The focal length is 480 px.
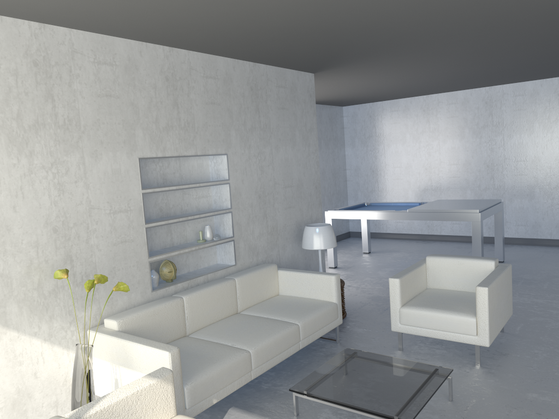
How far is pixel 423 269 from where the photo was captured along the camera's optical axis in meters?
4.23

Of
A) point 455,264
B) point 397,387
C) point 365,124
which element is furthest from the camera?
point 365,124

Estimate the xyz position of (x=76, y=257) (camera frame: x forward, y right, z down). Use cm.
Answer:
(308, -129, 31)

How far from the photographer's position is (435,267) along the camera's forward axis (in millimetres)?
4214

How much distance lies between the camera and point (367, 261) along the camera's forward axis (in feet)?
23.5

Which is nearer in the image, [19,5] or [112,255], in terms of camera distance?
[19,5]

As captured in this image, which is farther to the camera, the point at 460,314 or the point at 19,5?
the point at 460,314

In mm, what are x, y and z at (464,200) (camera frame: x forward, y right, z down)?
(6678, 2557, -124)

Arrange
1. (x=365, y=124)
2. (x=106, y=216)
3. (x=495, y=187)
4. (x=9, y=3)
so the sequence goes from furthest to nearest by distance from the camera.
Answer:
(x=365, y=124) → (x=495, y=187) → (x=106, y=216) → (x=9, y=3)

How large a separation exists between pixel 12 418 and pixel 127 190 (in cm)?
154

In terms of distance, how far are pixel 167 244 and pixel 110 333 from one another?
3.51ft

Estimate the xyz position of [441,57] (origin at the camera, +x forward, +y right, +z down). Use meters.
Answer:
(4.88, 1.64, -1.53)

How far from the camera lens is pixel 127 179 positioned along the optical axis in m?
3.39

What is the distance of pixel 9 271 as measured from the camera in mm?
2754

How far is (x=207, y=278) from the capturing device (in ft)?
13.2

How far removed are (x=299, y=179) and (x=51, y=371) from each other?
9.75 feet

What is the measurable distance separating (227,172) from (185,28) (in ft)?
4.40

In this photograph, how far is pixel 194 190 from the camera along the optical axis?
4.19 m

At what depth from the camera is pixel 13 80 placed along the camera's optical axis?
9.08 ft

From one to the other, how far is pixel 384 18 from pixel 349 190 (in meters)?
6.06

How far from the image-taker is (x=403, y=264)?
6847mm

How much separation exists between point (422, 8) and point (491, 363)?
2546mm
